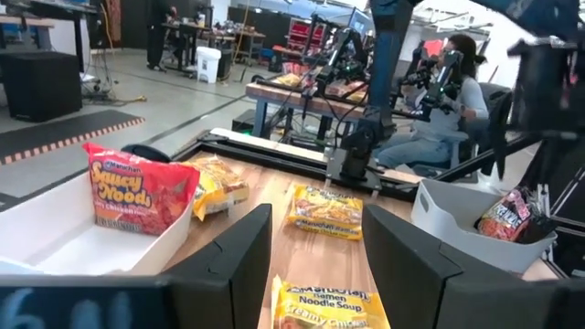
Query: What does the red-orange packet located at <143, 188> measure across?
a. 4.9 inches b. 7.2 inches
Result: a
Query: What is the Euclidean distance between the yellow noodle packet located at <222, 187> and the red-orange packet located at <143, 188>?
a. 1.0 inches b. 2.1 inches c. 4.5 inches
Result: c
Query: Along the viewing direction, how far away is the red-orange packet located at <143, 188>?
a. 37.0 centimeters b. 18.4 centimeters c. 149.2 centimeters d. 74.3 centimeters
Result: a
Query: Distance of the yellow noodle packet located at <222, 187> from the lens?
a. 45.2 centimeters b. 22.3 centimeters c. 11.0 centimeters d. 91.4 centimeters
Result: a
